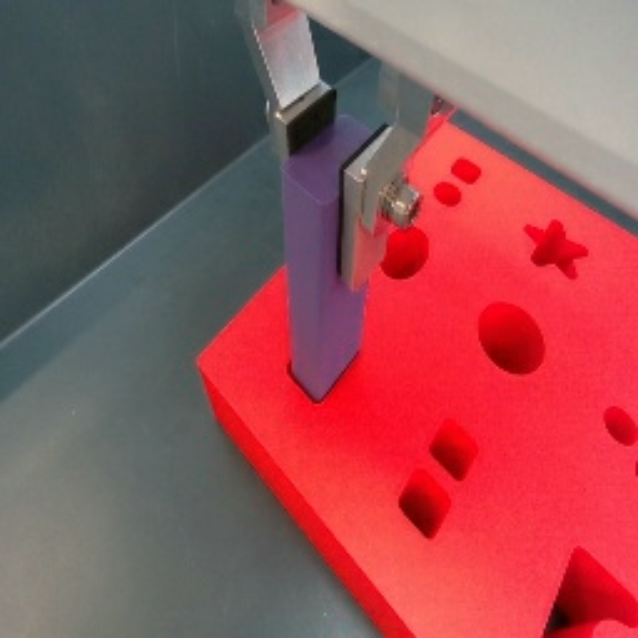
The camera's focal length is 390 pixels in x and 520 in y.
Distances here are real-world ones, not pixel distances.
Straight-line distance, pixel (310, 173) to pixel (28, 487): 21.3 cm.
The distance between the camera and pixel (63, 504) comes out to 21.3 cm.
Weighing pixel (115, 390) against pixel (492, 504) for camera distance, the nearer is pixel (492, 504).
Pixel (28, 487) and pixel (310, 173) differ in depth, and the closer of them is pixel (310, 173).
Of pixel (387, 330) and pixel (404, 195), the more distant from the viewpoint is pixel (387, 330).
